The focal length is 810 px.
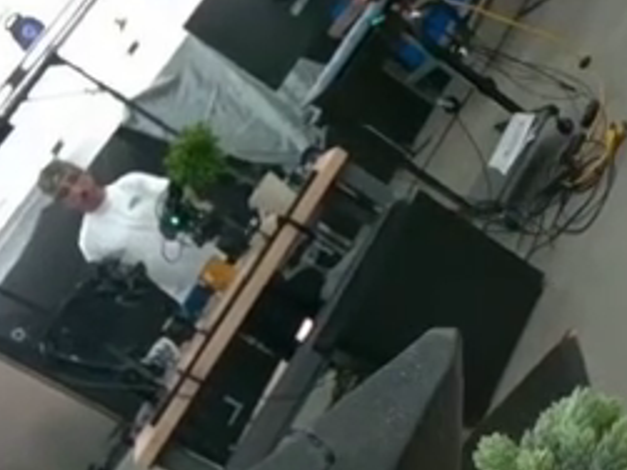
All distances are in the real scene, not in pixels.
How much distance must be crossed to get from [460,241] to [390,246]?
249 mm

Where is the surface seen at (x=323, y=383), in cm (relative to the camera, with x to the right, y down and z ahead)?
(5.0, 56.0, 313.0)

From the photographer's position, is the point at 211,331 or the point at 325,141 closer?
the point at 211,331

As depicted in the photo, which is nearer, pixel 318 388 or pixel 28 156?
pixel 318 388

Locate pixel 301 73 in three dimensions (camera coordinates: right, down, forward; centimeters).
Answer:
(-3.8, -66.6, 342.4)

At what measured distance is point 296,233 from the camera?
2.869 meters

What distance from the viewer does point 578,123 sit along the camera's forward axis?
325.0cm

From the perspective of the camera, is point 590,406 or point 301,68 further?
point 301,68

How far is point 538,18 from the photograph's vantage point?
191.20 inches

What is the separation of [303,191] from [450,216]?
0.546m

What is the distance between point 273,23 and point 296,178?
0.655 metres

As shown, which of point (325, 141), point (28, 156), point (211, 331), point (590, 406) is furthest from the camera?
point (28, 156)

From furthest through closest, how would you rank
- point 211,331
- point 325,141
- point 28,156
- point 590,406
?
point 28,156 > point 325,141 > point 211,331 > point 590,406

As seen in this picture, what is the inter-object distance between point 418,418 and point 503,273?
271.4cm

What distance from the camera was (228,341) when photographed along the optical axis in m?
2.912

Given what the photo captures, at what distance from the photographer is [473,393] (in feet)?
8.641

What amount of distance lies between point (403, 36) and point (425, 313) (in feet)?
4.508

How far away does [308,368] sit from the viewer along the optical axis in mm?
2893

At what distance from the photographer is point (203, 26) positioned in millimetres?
3267

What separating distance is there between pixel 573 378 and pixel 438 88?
123.50 inches

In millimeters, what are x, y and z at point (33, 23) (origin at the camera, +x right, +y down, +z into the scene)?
(-1363, -1063, 4423)

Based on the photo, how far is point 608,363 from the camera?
2.134m

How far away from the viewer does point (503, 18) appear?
16.890 feet
